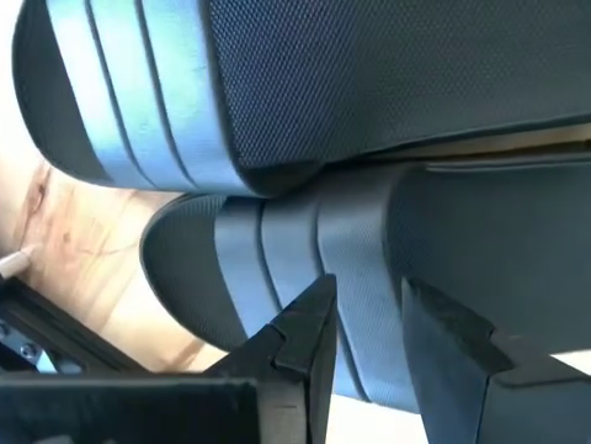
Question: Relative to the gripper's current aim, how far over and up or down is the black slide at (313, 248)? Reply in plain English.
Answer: 0.7 inches left and 0.1 inches up to line up with the black slide at (313, 248).

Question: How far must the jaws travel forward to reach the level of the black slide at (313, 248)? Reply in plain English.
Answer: 1.1 inches forward.

